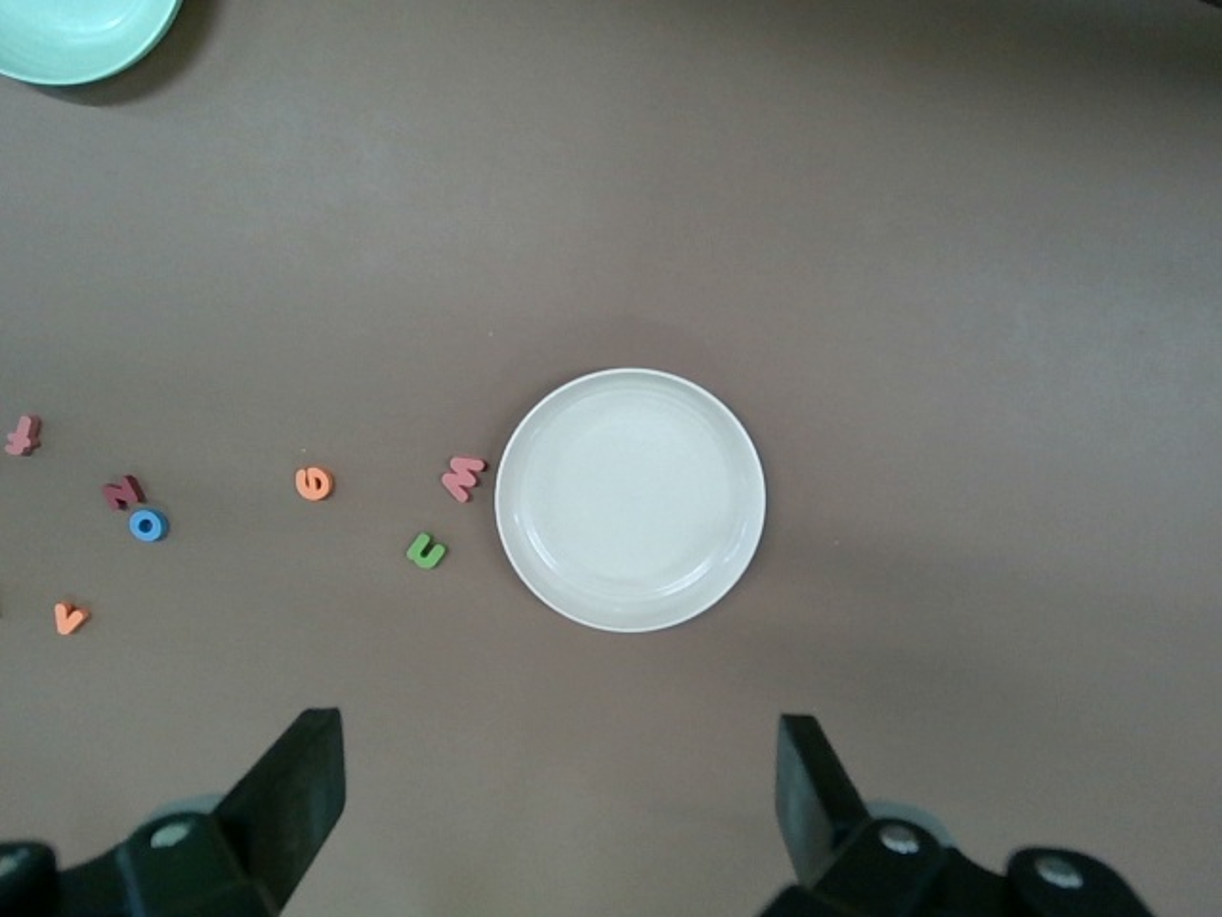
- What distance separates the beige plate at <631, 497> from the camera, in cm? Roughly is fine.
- About 56 centimeters
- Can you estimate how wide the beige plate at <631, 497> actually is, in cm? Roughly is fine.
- About 20 centimeters
